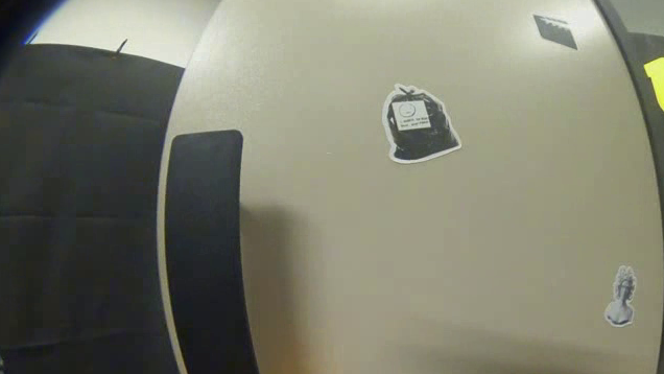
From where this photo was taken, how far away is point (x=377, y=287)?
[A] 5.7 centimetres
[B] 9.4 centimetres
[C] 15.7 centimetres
C
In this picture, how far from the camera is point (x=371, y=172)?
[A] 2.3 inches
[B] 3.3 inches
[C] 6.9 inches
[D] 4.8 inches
C
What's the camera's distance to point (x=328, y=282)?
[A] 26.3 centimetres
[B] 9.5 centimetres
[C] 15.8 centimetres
C
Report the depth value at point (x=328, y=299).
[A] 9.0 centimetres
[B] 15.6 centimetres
B
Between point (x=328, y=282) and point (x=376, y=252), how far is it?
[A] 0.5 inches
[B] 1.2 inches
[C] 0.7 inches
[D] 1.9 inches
B
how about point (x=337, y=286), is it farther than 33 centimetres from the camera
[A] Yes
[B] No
B
